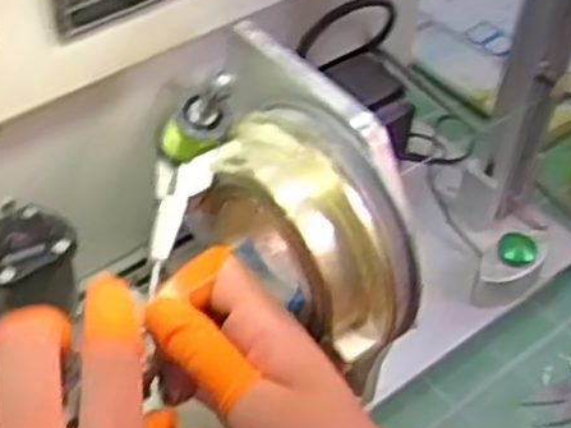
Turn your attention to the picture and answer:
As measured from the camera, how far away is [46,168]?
0.486 meters

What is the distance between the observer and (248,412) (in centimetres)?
35.9

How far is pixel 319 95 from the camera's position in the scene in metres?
0.390

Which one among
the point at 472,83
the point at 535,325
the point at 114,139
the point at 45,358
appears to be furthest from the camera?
the point at 472,83

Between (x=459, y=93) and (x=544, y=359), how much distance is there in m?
0.247

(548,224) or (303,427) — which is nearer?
(303,427)

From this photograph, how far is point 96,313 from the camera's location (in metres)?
0.329

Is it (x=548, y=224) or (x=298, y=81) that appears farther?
(x=548, y=224)

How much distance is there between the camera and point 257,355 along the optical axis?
373 mm

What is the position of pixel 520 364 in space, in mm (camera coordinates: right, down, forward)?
(142, 91, 552)

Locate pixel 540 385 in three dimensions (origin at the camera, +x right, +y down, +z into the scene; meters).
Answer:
(0.151, 0.101, 0.542)

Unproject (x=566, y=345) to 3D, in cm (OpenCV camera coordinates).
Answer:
(17.3, 8.1, 56.2)

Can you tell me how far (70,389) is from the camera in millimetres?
314

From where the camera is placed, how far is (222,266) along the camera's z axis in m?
0.397

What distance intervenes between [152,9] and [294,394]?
7.17 inches

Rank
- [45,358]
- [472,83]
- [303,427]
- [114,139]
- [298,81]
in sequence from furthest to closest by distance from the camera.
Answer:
[472,83], [114,139], [298,81], [303,427], [45,358]

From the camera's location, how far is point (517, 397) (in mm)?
536

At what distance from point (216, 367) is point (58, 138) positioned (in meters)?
0.179

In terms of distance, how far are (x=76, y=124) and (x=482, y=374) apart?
27.8 cm

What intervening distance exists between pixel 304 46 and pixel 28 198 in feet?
0.623

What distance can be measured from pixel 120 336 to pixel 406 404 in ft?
0.801

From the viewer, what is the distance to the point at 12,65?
379 mm

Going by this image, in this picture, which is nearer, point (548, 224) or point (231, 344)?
point (231, 344)
